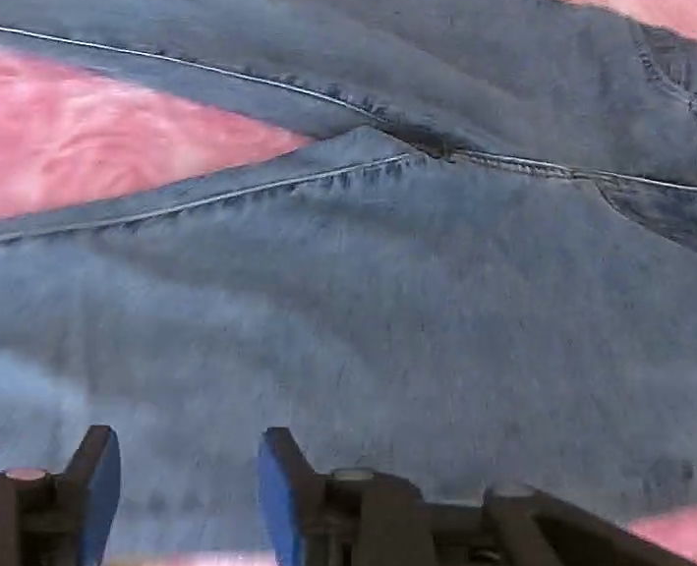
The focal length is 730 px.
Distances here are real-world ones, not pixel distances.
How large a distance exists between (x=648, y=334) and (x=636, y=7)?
35.1 cm

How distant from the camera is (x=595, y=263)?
44.7 centimetres

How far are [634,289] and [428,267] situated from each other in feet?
0.45

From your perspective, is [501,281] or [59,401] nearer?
[59,401]

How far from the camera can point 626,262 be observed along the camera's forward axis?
450mm

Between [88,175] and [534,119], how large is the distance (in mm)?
309

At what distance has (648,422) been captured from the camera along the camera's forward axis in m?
0.41

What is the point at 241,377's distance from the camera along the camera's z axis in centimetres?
37.9

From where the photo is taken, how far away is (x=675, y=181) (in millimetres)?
507

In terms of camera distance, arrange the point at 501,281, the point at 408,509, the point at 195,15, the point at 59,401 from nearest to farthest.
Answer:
the point at 408,509 < the point at 59,401 < the point at 501,281 < the point at 195,15

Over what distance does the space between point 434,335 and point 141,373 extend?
16.2 cm

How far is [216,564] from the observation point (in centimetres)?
34.1

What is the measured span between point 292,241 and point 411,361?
9.8cm

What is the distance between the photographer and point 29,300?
1.259 ft

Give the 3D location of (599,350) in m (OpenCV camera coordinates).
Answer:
(0.152, 0.040, 0.421)

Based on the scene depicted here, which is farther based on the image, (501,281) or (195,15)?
(195,15)

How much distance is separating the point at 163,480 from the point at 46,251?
15.6 centimetres

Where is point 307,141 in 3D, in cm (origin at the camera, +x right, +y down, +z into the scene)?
(-2.6, -9.3, 47.9)

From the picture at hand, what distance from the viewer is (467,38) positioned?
1.794ft

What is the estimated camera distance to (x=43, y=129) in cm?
45.4

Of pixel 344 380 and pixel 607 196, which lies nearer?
pixel 344 380

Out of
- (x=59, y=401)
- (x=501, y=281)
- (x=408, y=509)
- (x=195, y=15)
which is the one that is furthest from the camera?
(x=195, y=15)

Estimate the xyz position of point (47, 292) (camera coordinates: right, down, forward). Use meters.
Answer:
(-0.168, 0.005, 0.388)
